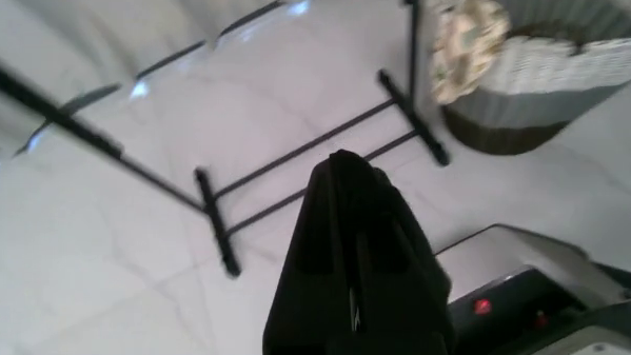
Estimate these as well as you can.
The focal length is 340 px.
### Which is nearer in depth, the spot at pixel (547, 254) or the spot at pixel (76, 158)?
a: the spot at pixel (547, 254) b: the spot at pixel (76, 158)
a

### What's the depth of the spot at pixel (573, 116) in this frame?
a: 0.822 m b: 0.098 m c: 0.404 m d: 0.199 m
a

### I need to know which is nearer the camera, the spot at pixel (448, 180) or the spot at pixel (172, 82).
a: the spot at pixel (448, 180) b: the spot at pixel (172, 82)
a

